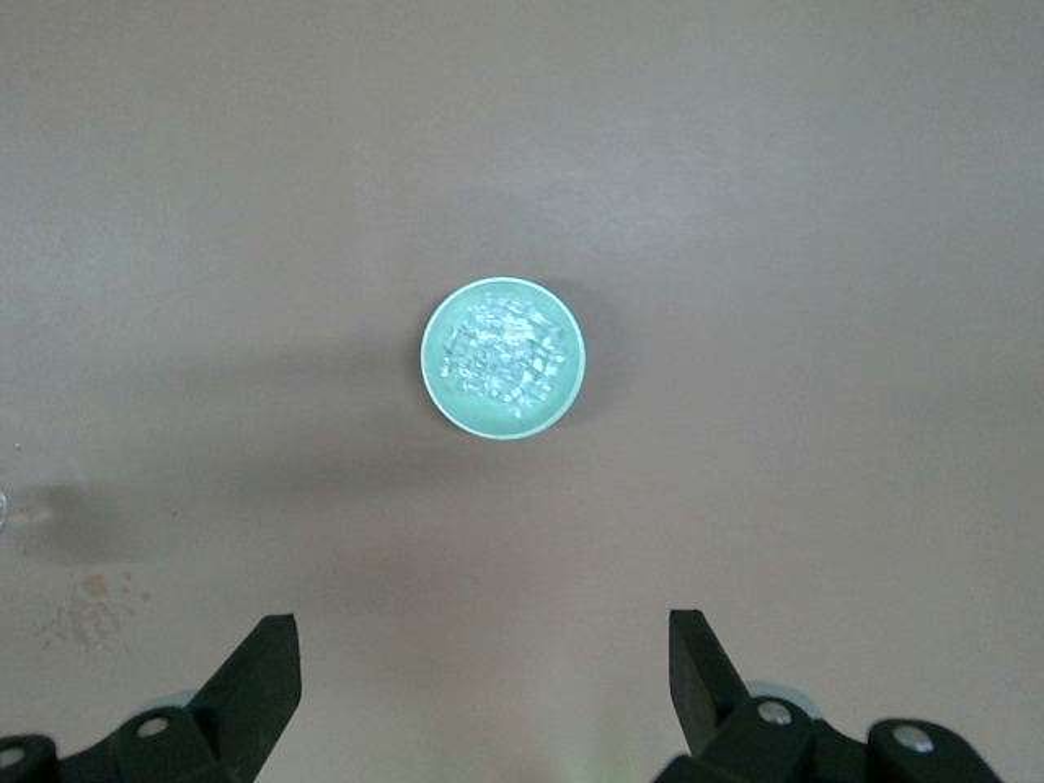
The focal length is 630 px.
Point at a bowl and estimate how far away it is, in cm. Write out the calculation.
Location: (468, 406)
Edges: (421, 358), (584, 358)
Span in pixels = 584 - 421 = 163 px
Real span ~ 13.6 cm
Distance from the camera = focal length * real span / span in pixels = 630 * 13.6 / 163 = 52.6 cm
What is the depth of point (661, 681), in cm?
63.6
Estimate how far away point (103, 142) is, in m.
0.527
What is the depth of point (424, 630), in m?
0.622
